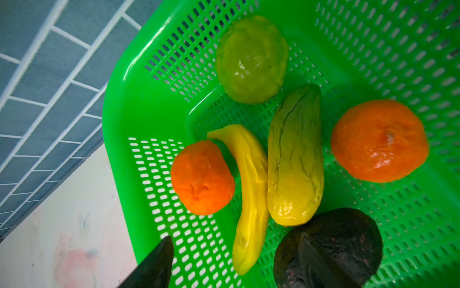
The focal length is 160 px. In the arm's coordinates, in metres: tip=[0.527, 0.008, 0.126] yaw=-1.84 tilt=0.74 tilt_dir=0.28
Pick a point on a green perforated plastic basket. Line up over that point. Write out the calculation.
Green perforated plastic basket: pixel (371, 49)
Where the gripper would land: (263, 214)
Gap right in the image ~ 0.096 m
Gap up in the image ~ 0.133 m
Image right, in the arm's axes = (cos(yaw), sin(yaw)) = (cos(-1.84), sin(-1.84)) = (-0.266, -0.964)
Image up, in the arm's axes = (-sin(yaw), cos(yaw)) = (0.964, -0.266)
Move = gap right * image right + gap up * image up = 0.096 * (-0.266, -0.964) + 0.133 * (0.964, -0.266) = (0.103, -0.128) m
Target = tip + move = (0.527, 0.008) + (0.103, -0.128) = (0.630, -0.120) m
Distance to move = sqrt(0.103**2 + (-0.128)**2) = 0.164 m
Lined up before the move (within 0.02 m)? 0.164 >= 0.02, so no
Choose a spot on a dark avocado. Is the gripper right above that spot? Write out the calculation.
Dark avocado: pixel (344, 231)
Where the gripper would land: (263, 214)
Gap right in the image ~ 0.065 m
Gap up in the image ~ -0.003 m
Image right, in the arm's axes = (cos(yaw), sin(yaw)) = (cos(-1.84), sin(-1.84)) = (-0.266, -0.964)
Image up, in the arm's axes = (-sin(yaw), cos(yaw)) = (0.964, -0.266)
Move = gap right * image right + gap up * image up = 0.065 * (-0.266, -0.964) + (-0.003) * (0.964, -0.266) = (-0.020, -0.062) m
Target = tip + move = (0.527, 0.008) + (-0.020, -0.062) = (0.507, -0.054) m
Distance to move = sqrt((-0.020)**2 + (-0.062)**2) = 0.065 m
Lined up (within 0.02 m)? 0.065 >= 0.02, so no
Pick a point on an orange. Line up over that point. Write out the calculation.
Orange: pixel (379, 141)
Where the gripper would land: (263, 214)
Gap right in the image ~ 0.091 m
Gap up in the image ~ 0.059 m
Image right, in the arm's axes = (cos(yaw), sin(yaw)) = (cos(-1.84), sin(-1.84)) = (-0.266, -0.964)
Image up, in the arm's axes = (-sin(yaw), cos(yaw)) = (0.964, -0.266)
Move = gap right * image right + gap up * image up = 0.091 * (-0.266, -0.964) + 0.059 * (0.964, -0.266) = (0.033, -0.103) m
Target = tip + move = (0.527, 0.008) + (0.033, -0.103) = (0.560, -0.095) m
Distance to move = sqrt(0.033**2 + (-0.103)**2) = 0.108 m
Lined up before the move (within 0.02 m)? 0.108 >= 0.02, so no
